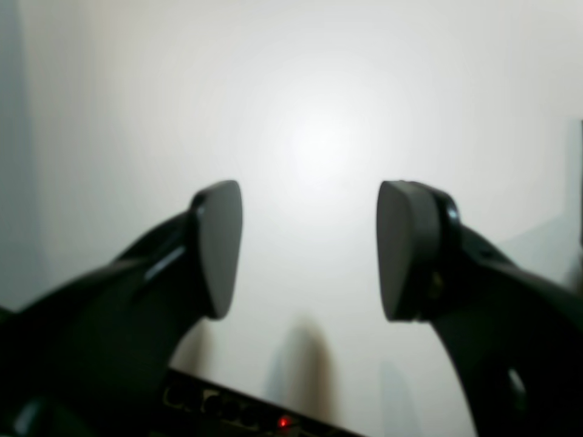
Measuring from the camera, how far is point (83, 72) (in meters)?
0.215

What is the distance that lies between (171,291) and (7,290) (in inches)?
5.55

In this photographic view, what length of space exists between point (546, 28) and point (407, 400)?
316mm

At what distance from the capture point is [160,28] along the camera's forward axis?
0.232m

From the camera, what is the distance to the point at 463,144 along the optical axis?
0.708ft

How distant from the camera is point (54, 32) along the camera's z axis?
0.224 metres

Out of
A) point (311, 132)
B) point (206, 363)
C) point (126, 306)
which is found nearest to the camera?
point (126, 306)

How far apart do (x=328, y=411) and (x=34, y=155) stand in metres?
0.208

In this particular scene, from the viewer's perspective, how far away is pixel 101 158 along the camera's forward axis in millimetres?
195

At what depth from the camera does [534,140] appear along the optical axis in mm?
221

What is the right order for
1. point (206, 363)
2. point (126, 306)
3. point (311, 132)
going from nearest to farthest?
point (126, 306)
point (206, 363)
point (311, 132)

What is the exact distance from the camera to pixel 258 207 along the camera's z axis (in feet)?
0.624

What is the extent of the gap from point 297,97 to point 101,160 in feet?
0.406

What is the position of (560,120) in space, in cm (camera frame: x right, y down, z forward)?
(19.9, -7.3, 23.0)

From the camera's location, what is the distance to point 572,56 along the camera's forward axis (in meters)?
0.255

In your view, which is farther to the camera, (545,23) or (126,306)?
(545,23)

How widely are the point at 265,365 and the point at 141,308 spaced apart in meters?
0.107

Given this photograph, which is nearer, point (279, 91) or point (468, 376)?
point (468, 376)

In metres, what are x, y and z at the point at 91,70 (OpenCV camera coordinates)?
(-0.125, -0.093, 0.216)

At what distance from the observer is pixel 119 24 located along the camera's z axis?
0.757 ft

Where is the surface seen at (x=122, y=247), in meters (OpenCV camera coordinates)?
(-0.087, 0.015, 0.177)

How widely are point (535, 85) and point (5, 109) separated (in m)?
0.357

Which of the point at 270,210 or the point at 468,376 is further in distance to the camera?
the point at 270,210
